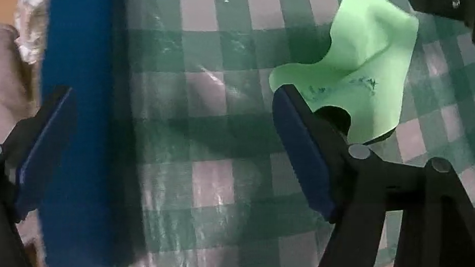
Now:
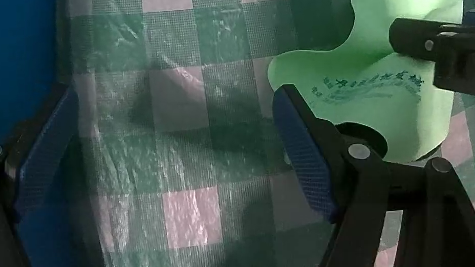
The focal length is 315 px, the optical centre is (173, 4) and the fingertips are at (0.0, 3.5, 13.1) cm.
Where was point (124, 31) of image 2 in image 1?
[168, 43]
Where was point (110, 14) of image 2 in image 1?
[158, 29]
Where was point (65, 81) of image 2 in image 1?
[121, 76]
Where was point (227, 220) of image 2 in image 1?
[238, 186]
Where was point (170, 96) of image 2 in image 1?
[200, 92]
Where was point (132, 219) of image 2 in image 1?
[169, 182]
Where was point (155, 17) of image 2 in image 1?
[191, 34]
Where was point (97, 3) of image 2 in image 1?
[149, 21]
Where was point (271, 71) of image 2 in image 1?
[271, 79]
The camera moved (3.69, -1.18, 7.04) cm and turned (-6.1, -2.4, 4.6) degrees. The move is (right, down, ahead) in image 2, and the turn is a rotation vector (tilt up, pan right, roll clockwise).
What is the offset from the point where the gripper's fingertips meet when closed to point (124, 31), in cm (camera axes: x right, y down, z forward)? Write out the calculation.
In image 1: (168, 43)
Lens distortion: small
Corrected for the turn = (168, 43) rotated by (6.1, 2.4, -4.6) degrees = (183, 9)
Parallax in x = 183 - 124 = 59 px
Pixels from centre = 183 - 173 = 10 px
Depth = (focal length * move right - pixels from centre * move ahead) / parallax = (315 * 3.69 - 10 * 7.04) / 59 = (1162.35 - 70.4) / 59 = 1091.95 / 59 = 18.5 cm
Right of the camera = (x - centre x) * depth / focal length = (124 - 173) * 18.5 / 315 = -2.9 cm
Down from the camera = (y - centre y) * depth / focal length = (31 - 4) * 18.5 / 315 = 1.6 cm
Offset = (right, down, depth) - fingertips = (-2.9, 1.6, 18.5) - (0.0, 3.5, 13.1) = (-2.9, -1.9, 5.4) cm
Between the fingers? no
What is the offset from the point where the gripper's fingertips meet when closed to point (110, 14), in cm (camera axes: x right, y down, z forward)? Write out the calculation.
In image 1: (158, 29)
Lens distortion: small
Corrected for the turn = (158, 29) rotated by (6.1, 2.4, -4.6) degrees = (172, -4)
Parallax in x = 172 - 110 = 62 px
Pixels from centre = 172 - 173 = -1 px
Depth = (focal length * move right - pixels from centre * move ahead) / parallax = (315 * 3.69 - (-1) * 7.04) / 62 = (1162.35 - (-7.04)) / 62 = 1169.39 / 62 = 18.9 cm
Right of the camera = (x - centre x) * depth / focal length = (110 - 173) * 18.9 / 315 = -3.8 cm
Down from the camera = (y - centre y) * depth / focal length = (14 - 4) * 18.9 / 315 = 0.6 cm
Offset = (right, down, depth) - fingertips = (-3.8, 0.6, 18.9) - (0.0, 3.5, 13.1) = (-3.8, -2.9, 5.8) cm
Between the fingers? no
